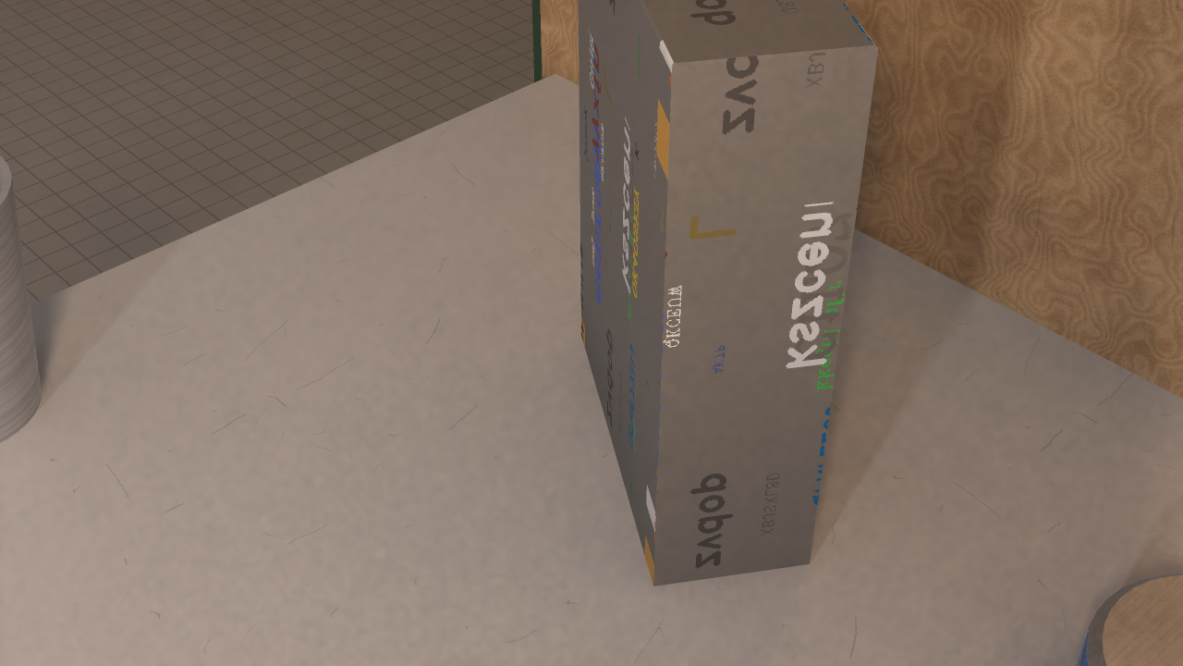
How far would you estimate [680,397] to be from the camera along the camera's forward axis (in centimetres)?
46.9

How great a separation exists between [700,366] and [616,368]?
0.092 meters

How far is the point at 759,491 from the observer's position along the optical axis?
50.3cm

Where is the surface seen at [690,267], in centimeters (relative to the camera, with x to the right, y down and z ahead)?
(3.0, -2.0, 43.7)

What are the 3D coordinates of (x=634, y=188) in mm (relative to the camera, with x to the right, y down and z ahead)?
(14, -48, 470)

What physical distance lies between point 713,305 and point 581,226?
162mm

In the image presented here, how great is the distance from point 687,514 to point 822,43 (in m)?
0.180

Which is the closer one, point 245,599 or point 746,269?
point 746,269

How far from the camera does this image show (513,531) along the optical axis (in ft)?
1.796

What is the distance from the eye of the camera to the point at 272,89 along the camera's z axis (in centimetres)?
267.6

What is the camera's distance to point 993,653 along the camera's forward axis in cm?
50.0

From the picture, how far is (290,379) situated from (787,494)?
0.762 ft

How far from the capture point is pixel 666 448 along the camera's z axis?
48.2 cm

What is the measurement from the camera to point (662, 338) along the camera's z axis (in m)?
0.452

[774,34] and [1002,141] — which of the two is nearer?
[774,34]

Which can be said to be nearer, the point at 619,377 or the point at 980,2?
the point at 619,377

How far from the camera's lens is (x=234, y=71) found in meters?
2.731
